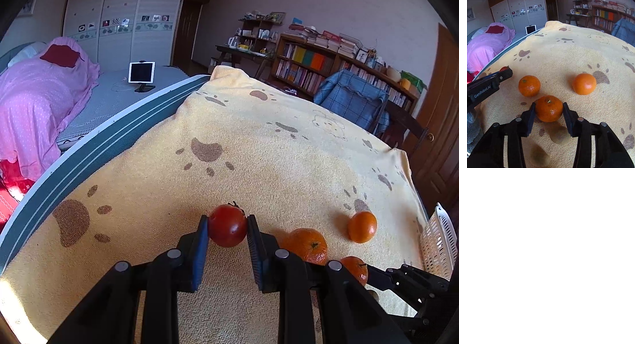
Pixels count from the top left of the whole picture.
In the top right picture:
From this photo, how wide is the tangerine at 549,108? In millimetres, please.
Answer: A grasp on the tangerine at 549,108 requires a jaw opening of about 38 millimetres.
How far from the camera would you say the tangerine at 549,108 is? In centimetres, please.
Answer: From where the picture was taken, the tangerine at 549,108 is about 9.8 centimetres away.
